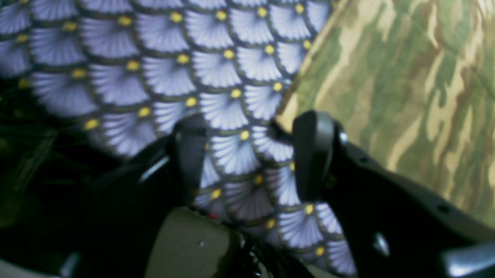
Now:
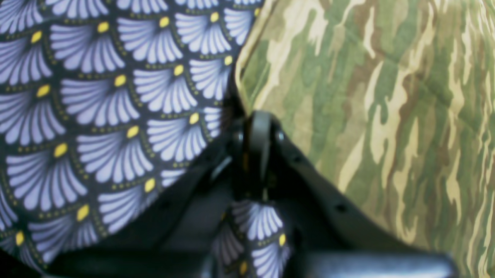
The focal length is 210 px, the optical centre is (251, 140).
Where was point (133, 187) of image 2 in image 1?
[235, 133]
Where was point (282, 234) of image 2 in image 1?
hidden
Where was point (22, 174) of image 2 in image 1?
[167, 113]
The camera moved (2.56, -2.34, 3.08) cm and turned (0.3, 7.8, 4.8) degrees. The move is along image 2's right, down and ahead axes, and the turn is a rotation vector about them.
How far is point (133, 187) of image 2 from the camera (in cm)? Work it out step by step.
Same point in image 1: (235, 133)
Lens distortion: small
Without the rotation = (235, 133) rotated by (-0.3, -7.8, -4.8) degrees = (205, 137)
Parallax in x = 205 - 133 = 72 px
Pixels from centre = 205 - 251 = -46 px
Depth = (focal length * move right - pixels from centre * move ahead) / parallax = (210 * 2.56 - (-46) * 3.08) / 72 = (537.6 - (-141.68)) / 72 = 679.28 / 72 = 9.4 cm
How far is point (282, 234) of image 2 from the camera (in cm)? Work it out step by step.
Same point in image 1: hidden, so can't triangulate
Depth by eye ≈ 11.1 cm
